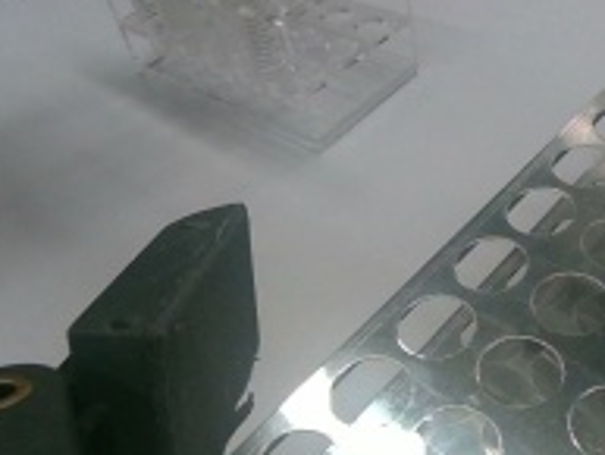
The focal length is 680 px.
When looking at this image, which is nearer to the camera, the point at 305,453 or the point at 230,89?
the point at 305,453

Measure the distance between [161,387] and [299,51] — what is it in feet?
0.859

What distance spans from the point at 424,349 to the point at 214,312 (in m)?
0.079

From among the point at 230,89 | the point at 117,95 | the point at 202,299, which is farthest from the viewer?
the point at 117,95

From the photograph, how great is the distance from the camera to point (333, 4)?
33.1 centimetres

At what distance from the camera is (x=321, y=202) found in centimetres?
31.5

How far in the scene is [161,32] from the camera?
1.291 ft

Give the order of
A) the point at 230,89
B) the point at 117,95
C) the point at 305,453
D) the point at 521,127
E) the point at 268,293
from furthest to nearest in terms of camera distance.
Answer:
1. the point at 117,95
2. the point at 230,89
3. the point at 521,127
4. the point at 268,293
5. the point at 305,453

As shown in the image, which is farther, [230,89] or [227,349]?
[230,89]

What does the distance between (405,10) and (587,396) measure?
0.848ft

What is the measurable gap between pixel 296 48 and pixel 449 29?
126 millimetres

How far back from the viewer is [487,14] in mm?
403

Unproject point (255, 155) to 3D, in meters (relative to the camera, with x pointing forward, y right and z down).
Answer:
(0.351, -0.022, -0.036)

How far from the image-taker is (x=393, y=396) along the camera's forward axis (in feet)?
0.492

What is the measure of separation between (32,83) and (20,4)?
0.123 meters

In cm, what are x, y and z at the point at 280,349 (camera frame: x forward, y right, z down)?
(26.1, -0.7, 4.6)

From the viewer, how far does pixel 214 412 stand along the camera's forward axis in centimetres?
9.0

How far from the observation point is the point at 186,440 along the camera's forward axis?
3.20 inches

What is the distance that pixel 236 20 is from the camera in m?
0.327

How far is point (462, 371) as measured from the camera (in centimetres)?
15.0

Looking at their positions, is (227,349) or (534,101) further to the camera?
(534,101)

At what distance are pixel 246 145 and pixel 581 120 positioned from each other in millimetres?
193

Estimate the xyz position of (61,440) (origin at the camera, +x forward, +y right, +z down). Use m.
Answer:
(0.067, -0.022, 0.020)
